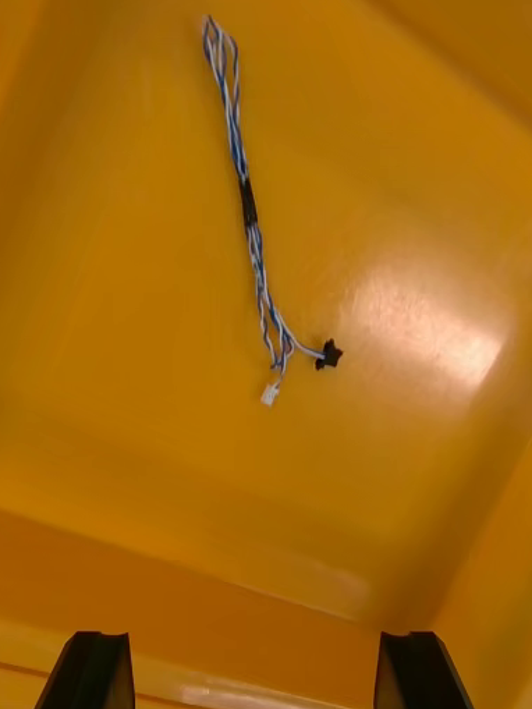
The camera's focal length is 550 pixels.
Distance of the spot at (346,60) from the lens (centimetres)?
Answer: 24.0 centimetres
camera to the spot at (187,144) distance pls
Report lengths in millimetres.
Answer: 228 millimetres
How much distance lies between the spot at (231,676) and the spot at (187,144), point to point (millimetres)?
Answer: 214 millimetres
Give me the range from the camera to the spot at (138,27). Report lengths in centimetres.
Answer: 21.6 centimetres
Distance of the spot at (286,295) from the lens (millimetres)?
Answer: 250 millimetres
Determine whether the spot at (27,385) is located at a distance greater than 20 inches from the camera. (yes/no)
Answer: no
